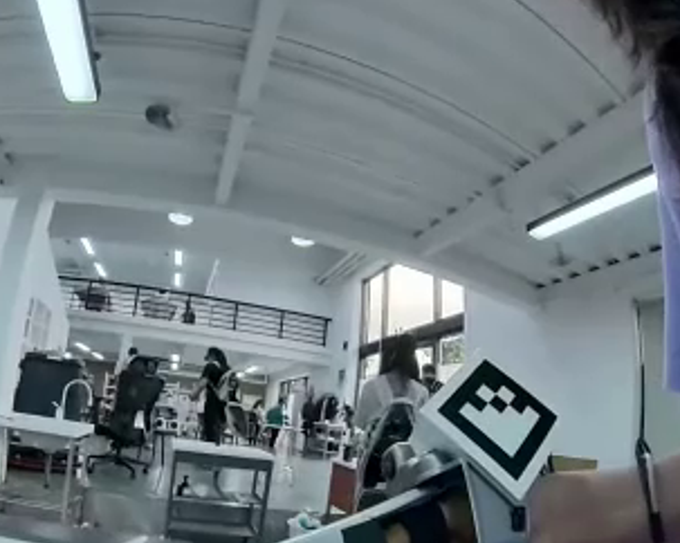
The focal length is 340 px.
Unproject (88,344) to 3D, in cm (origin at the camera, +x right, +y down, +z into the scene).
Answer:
(-383.1, 92.9, 424.4)

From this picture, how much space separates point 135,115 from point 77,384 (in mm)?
2062

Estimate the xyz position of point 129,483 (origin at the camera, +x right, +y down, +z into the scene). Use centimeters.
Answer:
(-169.1, 172.7, 206.1)

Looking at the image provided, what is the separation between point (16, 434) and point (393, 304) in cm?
653.8

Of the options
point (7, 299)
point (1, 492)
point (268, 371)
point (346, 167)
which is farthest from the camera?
point (268, 371)

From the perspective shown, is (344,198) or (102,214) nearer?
(344,198)

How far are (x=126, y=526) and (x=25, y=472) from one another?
3.175ft

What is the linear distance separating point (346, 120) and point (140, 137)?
4.787 ft

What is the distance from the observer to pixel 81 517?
153.3cm

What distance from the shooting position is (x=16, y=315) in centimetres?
177.5

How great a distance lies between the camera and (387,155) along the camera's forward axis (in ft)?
8.819

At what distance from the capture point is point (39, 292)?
3.312m

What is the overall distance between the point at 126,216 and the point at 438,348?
5335mm

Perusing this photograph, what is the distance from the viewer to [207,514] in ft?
6.353

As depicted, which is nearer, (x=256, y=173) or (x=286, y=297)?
(x=256, y=173)

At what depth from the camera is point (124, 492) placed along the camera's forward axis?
1849 mm

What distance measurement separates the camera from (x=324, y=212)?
3245 millimetres

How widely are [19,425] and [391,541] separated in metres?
2.466

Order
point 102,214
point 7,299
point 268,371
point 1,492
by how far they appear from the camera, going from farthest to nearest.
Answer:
point 268,371
point 102,214
point 7,299
point 1,492

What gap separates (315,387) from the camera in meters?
5.559

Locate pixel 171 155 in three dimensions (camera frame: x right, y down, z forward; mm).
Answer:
(-1233, -984, 2545)

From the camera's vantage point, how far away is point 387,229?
11.525 ft
